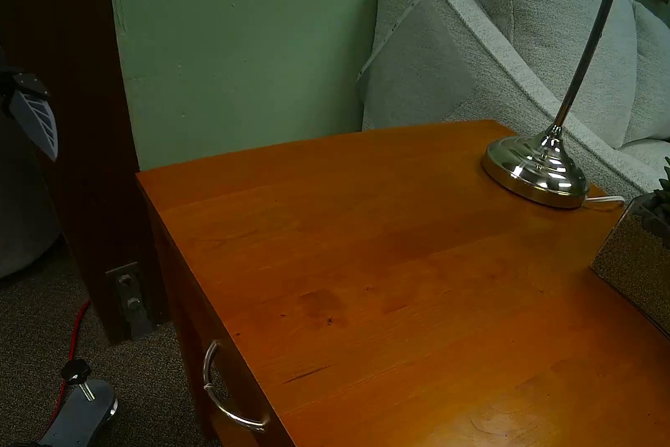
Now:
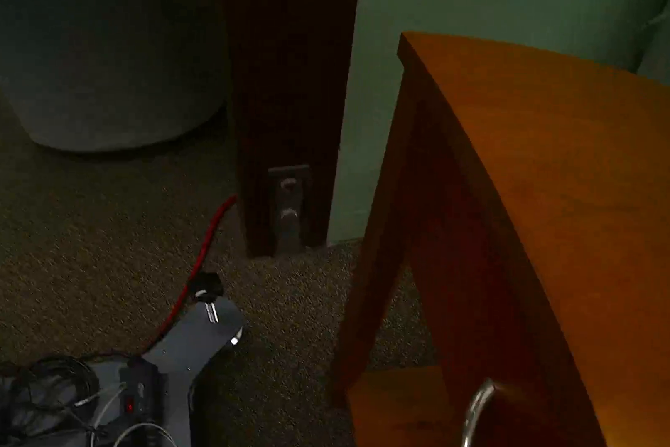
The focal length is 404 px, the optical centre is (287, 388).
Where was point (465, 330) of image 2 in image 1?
[203, 322]
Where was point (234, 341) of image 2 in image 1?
[112, 412]
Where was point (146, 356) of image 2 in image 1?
[40, 442]
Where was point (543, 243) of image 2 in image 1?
[201, 264]
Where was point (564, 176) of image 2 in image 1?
[217, 229]
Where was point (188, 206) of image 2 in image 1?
[51, 318]
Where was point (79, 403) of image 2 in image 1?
out of view
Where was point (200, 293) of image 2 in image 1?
[73, 378]
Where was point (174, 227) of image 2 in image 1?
[42, 338]
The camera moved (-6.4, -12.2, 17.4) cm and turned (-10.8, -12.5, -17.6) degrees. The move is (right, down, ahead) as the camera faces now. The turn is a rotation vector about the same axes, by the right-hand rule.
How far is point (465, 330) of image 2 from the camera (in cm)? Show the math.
Same point in image 1: (203, 322)
Lens distortion: small
With the camera's turn undone = (203, 322) rotated by (10.8, 12.5, 17.6) degrees = (326, 233)
Disparity in x = 326 − 465 = -139 px
Pixels from centre = 326 − 287 = 39 px
Depth = (focal length × move right − pixels from centre × move ahead) ÷ disparity = (404 × (-6.4) − 39 × 17.4) ÷ (-139) = (-2585.6 − 678.6) ÷ (-139) = -3264.2 ÷ (-139) = 23.5 cm
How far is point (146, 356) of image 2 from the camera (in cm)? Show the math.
Same point in image 1: (40, 442)
Lens distortion: too large to triangulate
Depth ≈ 70.3 cm
